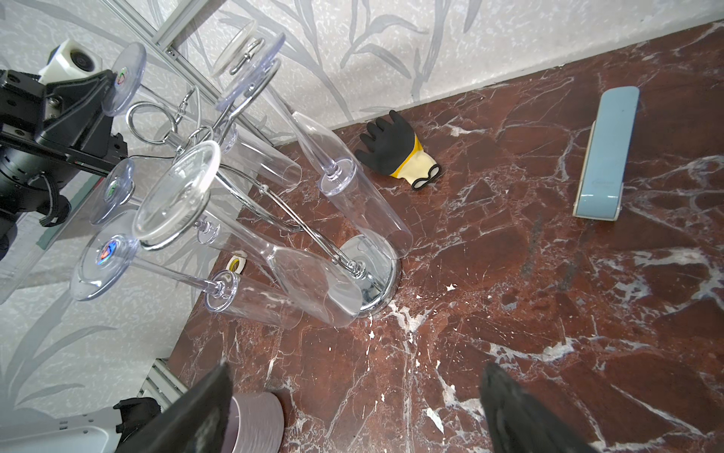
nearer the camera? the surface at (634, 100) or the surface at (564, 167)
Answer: It looks like the surface at (634, 100) is nearer.
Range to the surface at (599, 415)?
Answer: Approximately 24.9 centimetres.
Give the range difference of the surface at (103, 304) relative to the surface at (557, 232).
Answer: Roughly 30.2 centimetres.
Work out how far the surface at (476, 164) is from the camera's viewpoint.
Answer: Approximately 44.6 centimetres.
